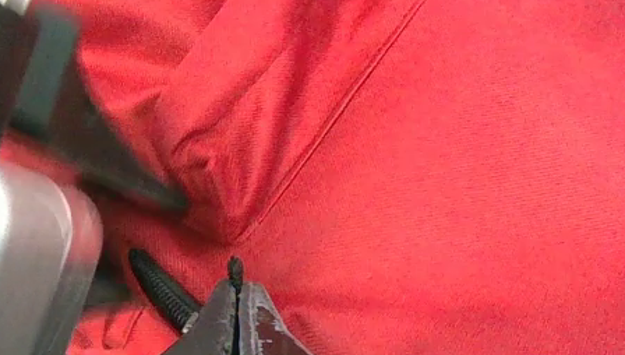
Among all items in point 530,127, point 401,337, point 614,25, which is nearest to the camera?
point 401,337

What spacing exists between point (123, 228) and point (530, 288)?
0.458ft

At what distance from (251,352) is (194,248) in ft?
0.39

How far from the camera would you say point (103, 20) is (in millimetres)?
236

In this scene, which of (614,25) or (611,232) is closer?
(611,232)

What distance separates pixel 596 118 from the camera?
0.24 meters

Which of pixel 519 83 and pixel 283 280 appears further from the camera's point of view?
pixel 519 83

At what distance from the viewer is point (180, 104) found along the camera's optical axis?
8.13 inches

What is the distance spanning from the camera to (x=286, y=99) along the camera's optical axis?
219mm

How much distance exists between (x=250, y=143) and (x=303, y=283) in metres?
0.05

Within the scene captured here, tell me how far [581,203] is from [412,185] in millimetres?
59

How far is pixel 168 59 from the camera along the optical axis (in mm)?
237

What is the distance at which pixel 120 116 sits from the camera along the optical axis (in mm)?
212

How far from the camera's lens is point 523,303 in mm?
206

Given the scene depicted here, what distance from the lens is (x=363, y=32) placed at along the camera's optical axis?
0.25 m

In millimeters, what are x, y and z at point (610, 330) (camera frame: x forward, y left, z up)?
(204, -96, -50)

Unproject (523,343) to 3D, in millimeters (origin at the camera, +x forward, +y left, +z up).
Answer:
(202, -69, -55)

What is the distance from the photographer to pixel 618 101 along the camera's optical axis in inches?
9.99

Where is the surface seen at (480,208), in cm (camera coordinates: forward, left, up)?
(21.8, -5.8, -1.1)

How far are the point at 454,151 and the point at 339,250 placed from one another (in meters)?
0.06

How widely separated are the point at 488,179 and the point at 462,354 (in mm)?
63

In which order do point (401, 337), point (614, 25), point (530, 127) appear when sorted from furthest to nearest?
point (614, 25), point (530, 127), point (401, 337)
